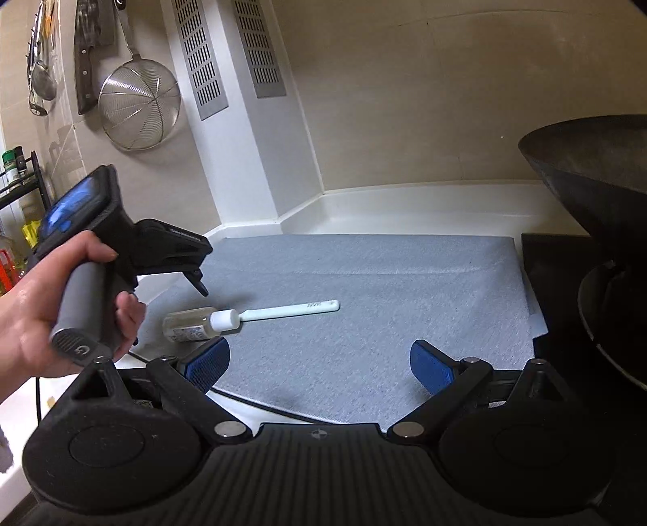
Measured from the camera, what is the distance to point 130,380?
77 millimetres

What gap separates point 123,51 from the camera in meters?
0.332

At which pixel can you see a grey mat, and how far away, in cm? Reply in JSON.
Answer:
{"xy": [384, 307], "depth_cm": 29.2}

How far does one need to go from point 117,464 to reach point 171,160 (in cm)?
53.9

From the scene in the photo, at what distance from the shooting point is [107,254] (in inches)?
7.18

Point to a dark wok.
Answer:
(595,194)

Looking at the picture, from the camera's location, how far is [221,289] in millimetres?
414

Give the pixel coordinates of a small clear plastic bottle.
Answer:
(189, 325)

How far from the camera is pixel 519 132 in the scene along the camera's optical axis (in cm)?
35.5

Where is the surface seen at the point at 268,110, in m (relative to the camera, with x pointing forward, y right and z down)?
(0.462, -0.088, -0.271)

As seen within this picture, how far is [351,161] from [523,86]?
339 mm

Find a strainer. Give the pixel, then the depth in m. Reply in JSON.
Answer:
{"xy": [139, 105], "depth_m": 0.359}

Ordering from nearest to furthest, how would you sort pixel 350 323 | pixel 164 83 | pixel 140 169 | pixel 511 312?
pixel 511 312 → pixel 350 323 → pixel 164 83 → pixel 140 169

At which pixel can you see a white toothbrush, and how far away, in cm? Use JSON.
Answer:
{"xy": [279, 312], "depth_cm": 32.2}

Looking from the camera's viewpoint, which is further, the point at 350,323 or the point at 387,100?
the point at 387,100

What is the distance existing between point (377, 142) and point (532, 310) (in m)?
0.397

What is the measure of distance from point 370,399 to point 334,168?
463mm

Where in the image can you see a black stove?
(538, 291)

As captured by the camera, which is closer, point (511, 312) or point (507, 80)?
point (511, 312)

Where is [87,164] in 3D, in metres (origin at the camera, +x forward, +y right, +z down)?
(0.341, -0.358, -0.161)

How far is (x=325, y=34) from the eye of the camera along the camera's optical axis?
42.3cm

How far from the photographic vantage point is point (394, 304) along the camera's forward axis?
291 millimetres

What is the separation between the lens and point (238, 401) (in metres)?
0.226
